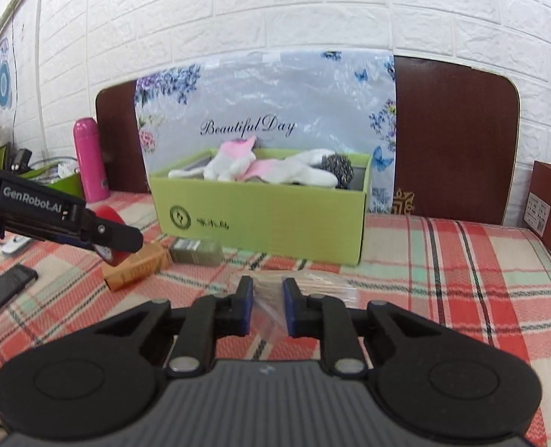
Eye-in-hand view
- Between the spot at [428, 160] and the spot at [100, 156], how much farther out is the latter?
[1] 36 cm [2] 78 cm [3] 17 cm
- 3
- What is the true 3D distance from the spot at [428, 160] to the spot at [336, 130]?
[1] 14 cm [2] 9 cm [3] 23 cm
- 1
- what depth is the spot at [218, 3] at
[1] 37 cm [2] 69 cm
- 1
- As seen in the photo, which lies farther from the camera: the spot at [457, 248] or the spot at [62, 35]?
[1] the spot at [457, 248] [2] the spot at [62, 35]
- 2
